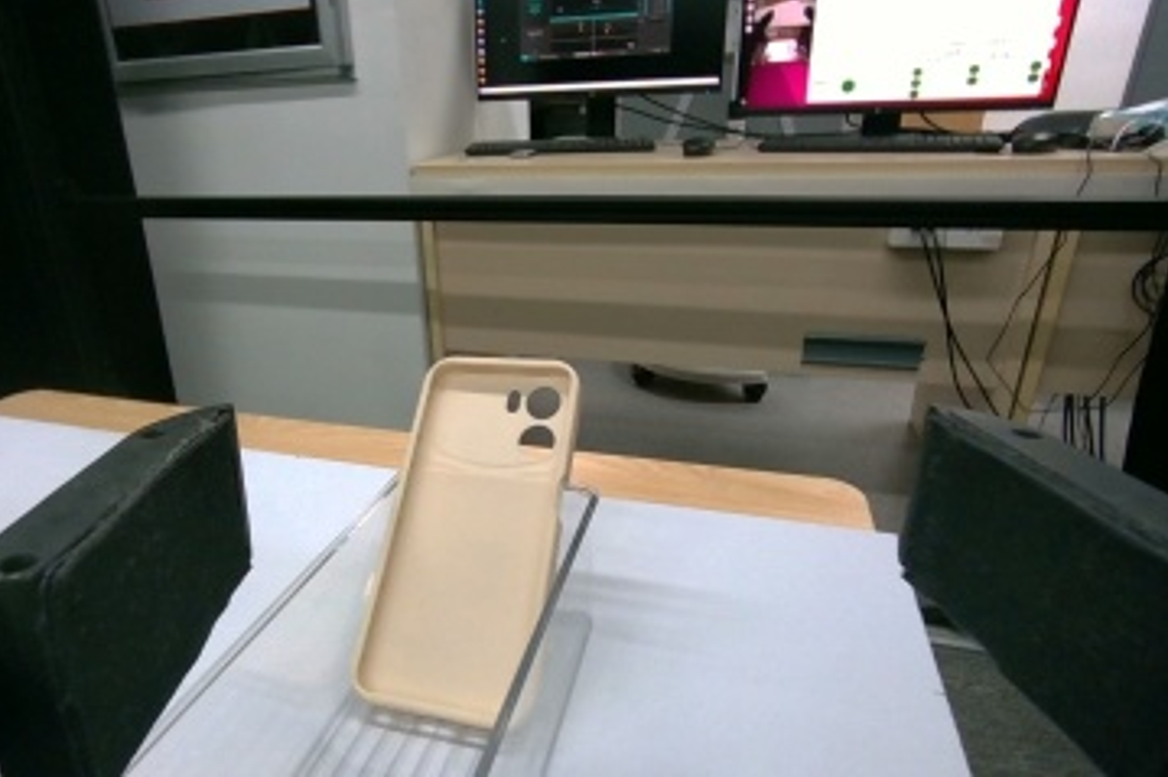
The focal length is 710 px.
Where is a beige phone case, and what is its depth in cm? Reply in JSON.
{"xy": [466, 573], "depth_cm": 31.5}
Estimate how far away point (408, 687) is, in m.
0.295
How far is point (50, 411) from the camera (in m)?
0.667
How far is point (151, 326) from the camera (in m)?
1.541
